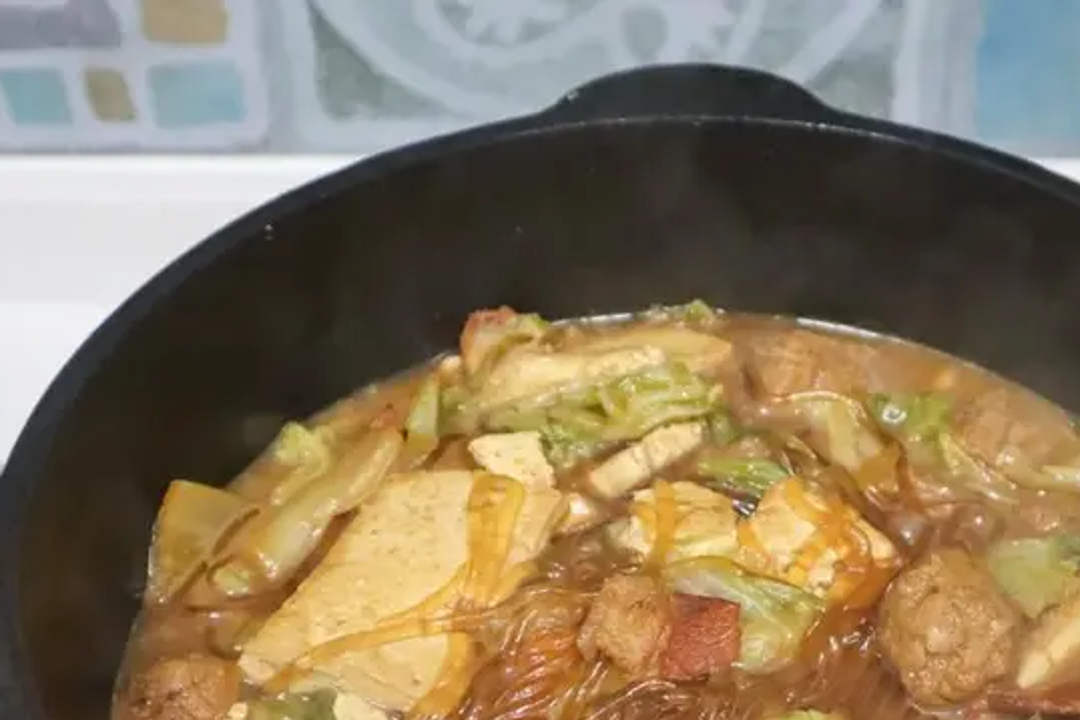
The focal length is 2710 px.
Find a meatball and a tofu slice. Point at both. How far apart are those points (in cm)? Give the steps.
Meatball: at (948, 628), depth ≈ 55.1 cm
Tofu slice: at (394, 588), depth ≈ 56.6 cm
Difference across the image ≈ 11.5 cm
Depth difference = 56.6 − 55.1 = 1.5 cm
Total distance = √(difference across the image² + depth difference²) = √(11.5² + 1.5²) = 11.6 cm
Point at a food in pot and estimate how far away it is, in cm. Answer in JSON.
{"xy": [691, 690], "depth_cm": 56.1}
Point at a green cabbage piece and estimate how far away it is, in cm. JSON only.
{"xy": [611, 410], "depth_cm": 60.9}
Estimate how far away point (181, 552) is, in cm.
58.2
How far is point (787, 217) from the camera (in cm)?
61.0
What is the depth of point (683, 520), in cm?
58.5
